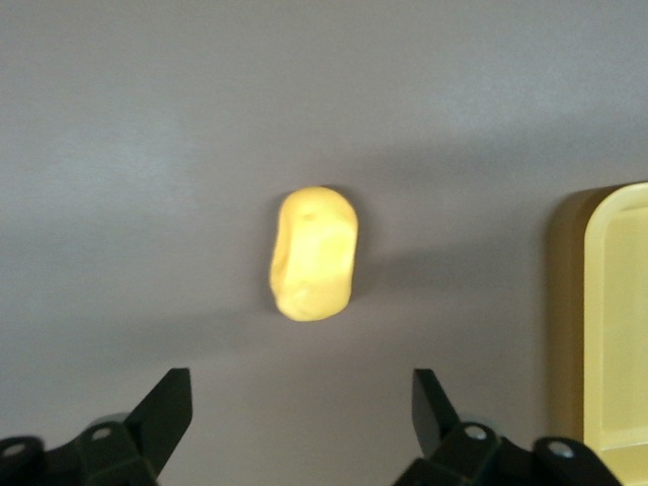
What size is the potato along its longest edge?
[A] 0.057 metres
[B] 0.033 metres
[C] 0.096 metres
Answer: [C] 0.096 metres
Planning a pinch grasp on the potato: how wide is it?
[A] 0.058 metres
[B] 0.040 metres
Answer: [A] 0.058 metres
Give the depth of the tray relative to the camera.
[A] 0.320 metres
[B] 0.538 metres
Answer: [A] 0.320 metres
